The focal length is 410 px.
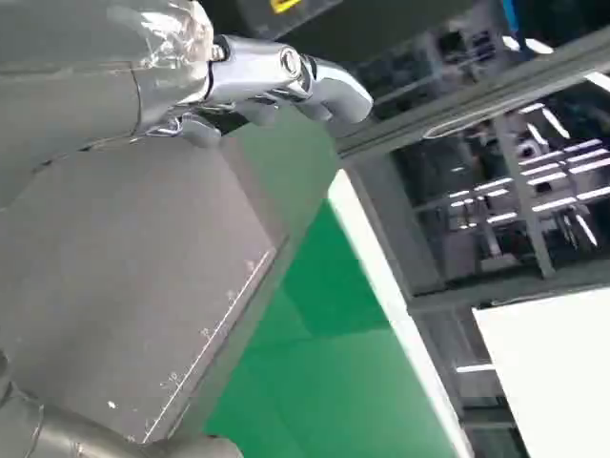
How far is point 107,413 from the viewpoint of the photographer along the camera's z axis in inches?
9.04

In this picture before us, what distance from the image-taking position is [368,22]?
317 mm

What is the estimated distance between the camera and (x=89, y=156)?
274mm

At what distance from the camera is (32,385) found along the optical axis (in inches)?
7.70

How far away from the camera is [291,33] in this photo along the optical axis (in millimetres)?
334

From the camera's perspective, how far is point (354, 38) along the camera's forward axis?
326mm

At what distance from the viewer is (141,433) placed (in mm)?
247

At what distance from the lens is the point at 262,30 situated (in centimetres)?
33.9
